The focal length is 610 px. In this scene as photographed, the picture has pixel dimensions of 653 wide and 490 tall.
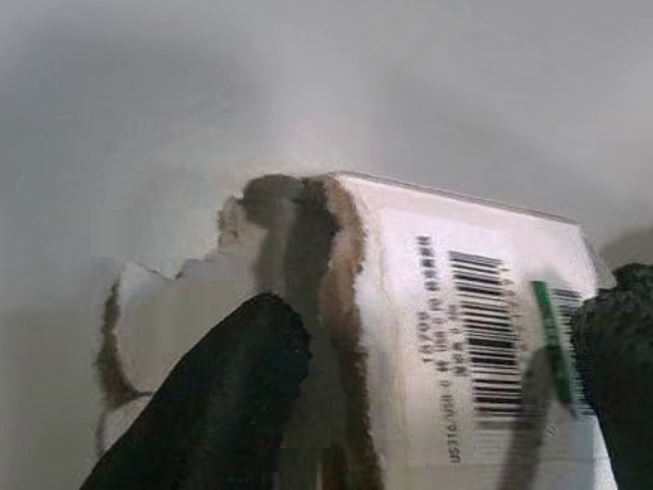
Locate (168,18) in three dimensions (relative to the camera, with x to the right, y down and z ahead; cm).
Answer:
(-3.5, -5.0, 14.2)

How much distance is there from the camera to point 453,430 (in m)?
0.091

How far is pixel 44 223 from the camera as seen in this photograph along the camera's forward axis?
0.111 m

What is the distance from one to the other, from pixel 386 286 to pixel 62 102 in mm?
73

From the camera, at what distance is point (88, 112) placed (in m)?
0.124

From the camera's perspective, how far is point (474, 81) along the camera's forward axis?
0.179 meters

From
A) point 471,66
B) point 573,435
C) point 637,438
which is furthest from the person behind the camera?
point 471,66

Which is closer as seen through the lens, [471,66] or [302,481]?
[302,481]

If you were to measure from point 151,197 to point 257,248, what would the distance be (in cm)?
2.2

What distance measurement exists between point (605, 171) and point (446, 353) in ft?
0.401

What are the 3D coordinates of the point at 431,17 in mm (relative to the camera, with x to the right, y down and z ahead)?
(31, -68, 182)

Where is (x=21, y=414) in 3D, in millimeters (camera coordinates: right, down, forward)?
(-47, 26, 97)

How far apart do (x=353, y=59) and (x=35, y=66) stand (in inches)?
2.94

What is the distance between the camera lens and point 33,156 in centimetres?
11.6

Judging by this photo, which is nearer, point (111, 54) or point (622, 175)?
point (111, 54)

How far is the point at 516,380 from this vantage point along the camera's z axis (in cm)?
9.9

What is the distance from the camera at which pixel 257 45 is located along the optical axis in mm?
149

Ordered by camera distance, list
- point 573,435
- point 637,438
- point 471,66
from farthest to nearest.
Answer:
1. point 471,66
2. point 573,435
3. point 637,438

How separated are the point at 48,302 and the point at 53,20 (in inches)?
2.39

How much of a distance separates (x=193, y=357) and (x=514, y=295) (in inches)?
2.36

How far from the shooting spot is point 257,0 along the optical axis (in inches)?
6.13

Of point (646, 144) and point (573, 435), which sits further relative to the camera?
point (646, 144)

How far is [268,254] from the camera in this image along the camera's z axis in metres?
0.122
